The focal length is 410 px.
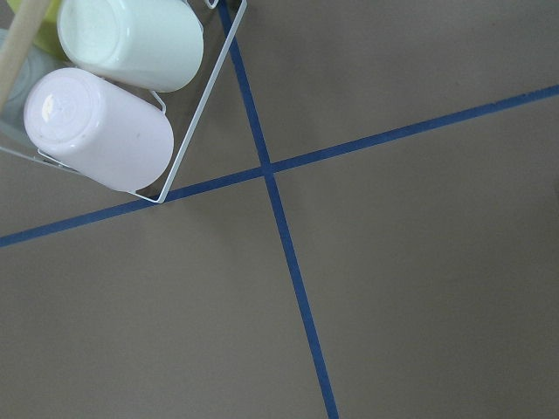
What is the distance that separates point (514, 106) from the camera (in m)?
0.402

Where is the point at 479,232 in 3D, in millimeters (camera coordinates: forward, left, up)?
(396, -194, -20)

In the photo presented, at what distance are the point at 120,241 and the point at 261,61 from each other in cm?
23.1

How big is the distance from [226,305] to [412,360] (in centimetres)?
18.7

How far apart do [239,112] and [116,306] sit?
0.231m

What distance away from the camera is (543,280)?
390 millimetres

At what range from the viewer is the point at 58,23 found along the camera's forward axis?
0.860 ft

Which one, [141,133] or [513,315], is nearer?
[141,133]

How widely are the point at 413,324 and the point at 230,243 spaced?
19.5cm

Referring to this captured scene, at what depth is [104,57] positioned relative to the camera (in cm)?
26.2

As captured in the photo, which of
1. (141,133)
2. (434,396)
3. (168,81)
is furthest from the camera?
(434,396)

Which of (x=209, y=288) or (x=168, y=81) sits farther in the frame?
(x=209, y=288)

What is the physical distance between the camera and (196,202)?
1.339 feet

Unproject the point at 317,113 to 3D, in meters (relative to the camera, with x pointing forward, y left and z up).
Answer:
(0.409, -0.038, 0.100)

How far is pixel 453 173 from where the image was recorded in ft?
1.313

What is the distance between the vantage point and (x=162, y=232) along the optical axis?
1.337 ft

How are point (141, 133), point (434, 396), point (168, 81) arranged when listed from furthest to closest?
1. point (434, 396)
2. point (168, 81)
3. point (141, 133)

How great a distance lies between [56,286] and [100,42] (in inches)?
10.26

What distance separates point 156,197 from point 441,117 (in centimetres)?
29.6

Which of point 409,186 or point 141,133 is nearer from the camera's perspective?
point 141,133

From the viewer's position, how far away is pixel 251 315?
39.9cm

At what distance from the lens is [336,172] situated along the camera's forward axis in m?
0.405

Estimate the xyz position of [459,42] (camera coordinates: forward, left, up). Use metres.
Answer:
(0.408, -0.181, 0.171)
